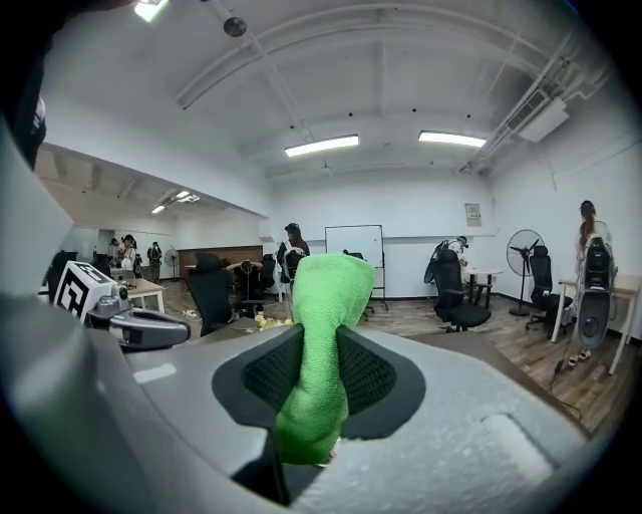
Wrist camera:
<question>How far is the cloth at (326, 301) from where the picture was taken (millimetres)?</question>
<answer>Somewhere near 101 mm.</answer>
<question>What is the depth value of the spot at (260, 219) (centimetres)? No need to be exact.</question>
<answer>366 cm from the camera.</answer>
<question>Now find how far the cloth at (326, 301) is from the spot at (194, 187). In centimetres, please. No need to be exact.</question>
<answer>They're about 267 cm apart.</answer>
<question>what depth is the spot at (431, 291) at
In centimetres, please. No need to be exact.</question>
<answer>About 280 cm from the camera.</answer>
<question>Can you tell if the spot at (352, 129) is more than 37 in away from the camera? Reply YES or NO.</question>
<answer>YES</answer>
